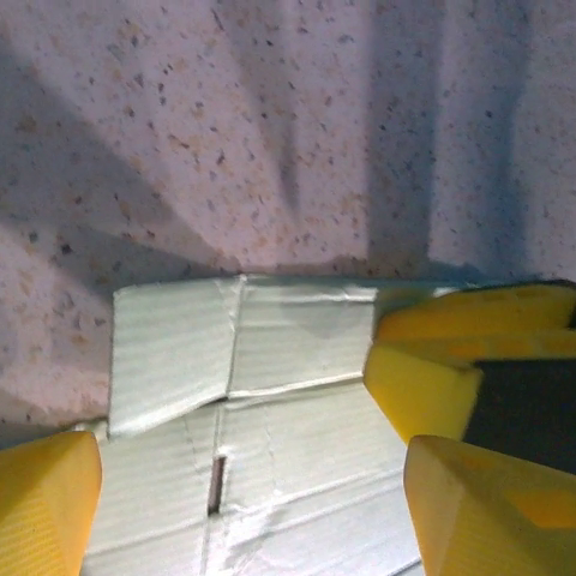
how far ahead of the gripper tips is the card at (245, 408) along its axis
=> 4.2 cm
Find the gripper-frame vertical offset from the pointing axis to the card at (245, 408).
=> 2.4 cm down
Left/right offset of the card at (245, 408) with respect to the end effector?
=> 0.2 cm to the left
